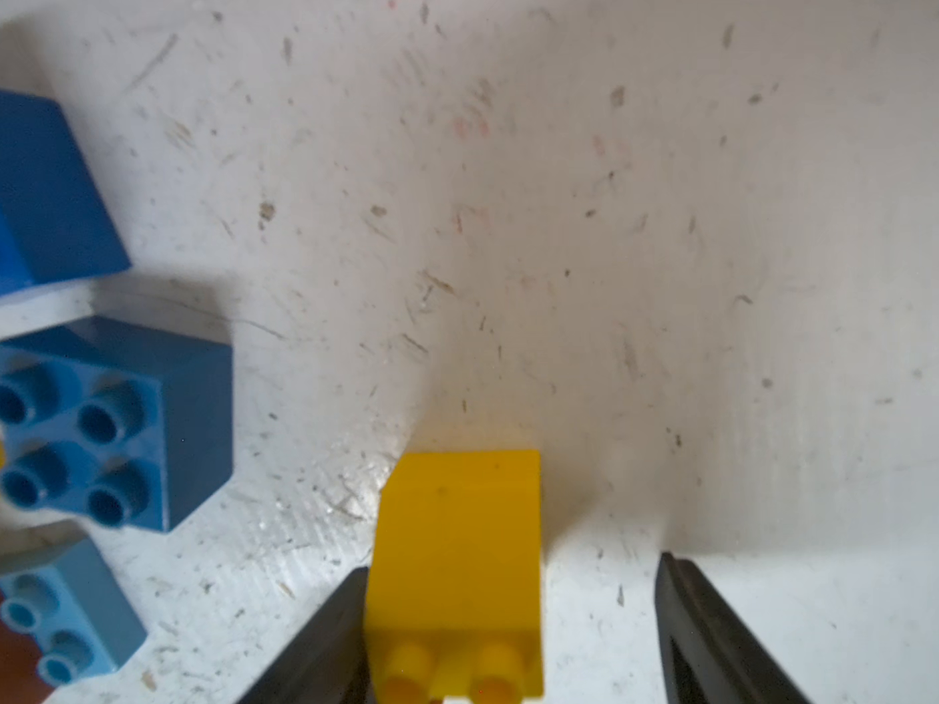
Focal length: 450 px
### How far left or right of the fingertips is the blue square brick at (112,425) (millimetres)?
left: 75 mm

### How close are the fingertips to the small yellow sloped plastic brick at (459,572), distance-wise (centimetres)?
2.6 cm

